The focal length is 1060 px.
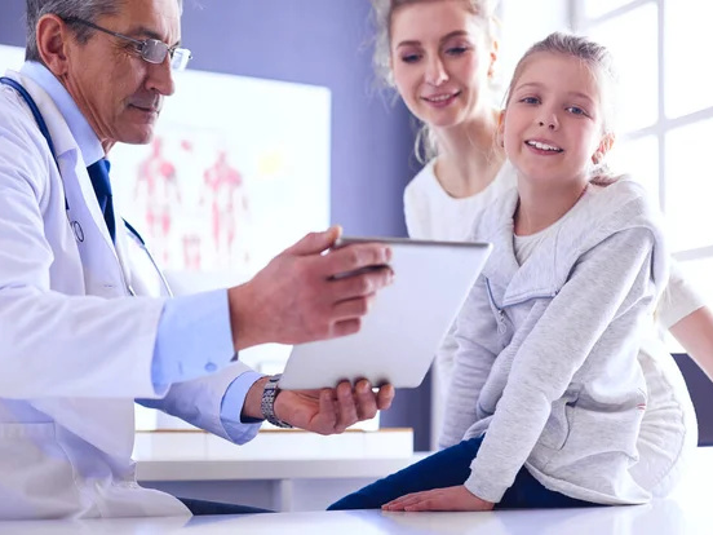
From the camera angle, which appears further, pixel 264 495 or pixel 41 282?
pixel 264 495

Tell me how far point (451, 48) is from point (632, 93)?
158 centimetres

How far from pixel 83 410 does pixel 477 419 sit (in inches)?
24.4

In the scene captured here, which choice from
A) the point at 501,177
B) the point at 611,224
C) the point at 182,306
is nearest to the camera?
the point at 182,306

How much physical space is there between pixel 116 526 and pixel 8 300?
27 centimetres

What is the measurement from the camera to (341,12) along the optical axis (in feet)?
13.9

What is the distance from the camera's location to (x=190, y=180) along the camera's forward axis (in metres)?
3.90

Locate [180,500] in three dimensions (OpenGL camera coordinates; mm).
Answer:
(-239, -316, -1442)

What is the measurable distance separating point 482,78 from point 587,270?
947 mm

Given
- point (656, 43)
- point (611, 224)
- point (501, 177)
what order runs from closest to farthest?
1. point (611, 224)
2. point (501, 177)
3. point (656, 43)

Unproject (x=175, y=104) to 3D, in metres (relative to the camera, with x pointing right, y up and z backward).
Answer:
(-0.66, 0.60, -3.88)

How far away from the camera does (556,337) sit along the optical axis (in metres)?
1.39

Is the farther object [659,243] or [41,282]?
[659,243]

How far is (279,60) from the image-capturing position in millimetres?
4111

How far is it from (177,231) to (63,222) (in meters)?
2.51

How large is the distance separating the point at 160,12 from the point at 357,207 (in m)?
2.60

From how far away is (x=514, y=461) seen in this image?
4.44ft

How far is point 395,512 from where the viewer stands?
135cm

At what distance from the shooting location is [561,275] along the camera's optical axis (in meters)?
1.45

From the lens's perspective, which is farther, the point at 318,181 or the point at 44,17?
the point at 318,181

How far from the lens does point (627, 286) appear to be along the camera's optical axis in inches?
55.8

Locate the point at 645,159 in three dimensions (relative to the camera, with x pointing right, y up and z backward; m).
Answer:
(0.97, 0.36, -3.56)

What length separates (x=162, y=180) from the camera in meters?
3.84
